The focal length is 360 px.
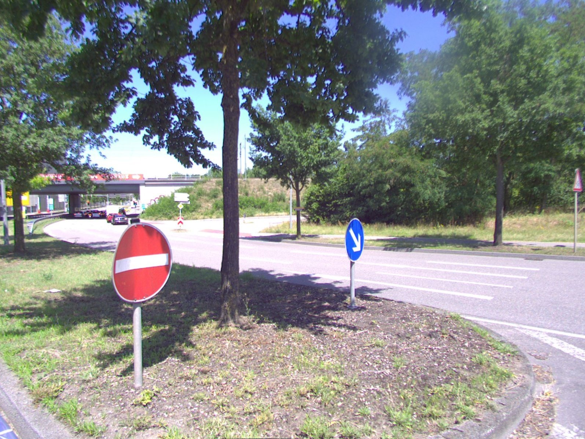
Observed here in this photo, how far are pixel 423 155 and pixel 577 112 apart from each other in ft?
48.7

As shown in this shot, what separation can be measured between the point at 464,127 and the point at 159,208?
52238 millimetres

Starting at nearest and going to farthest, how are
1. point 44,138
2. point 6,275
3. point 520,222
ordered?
point 6,275 → point 44,138 → point 520,222

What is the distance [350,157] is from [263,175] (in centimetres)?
977

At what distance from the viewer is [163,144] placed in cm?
634

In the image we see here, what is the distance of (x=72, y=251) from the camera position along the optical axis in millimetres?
13674

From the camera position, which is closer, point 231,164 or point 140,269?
point 231,164

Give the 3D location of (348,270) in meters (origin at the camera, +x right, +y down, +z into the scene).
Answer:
(1.46, 1.32, 9.83)

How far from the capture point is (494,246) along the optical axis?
14531mm

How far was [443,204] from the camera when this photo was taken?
27.9 metres

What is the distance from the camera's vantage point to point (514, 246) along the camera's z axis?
14.5 meters

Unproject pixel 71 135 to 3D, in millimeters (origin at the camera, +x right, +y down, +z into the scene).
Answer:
(-6564, -2431, 10360)

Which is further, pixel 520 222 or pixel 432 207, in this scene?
pixel 432 207

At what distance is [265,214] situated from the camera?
56796 mm

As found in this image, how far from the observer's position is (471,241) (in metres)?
17.3

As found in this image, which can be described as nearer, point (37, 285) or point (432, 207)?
point (37, 285)

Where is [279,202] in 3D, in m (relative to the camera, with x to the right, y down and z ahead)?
(-2.23, -2.83, 63.01)

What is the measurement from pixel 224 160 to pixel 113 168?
32.6 feet

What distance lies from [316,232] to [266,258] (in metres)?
13.8

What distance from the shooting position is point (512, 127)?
45.6ft

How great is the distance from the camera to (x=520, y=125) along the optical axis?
45.9 ft

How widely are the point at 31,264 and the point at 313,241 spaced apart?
13189 mm

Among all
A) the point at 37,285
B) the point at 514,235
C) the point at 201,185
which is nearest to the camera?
the point at 37,285
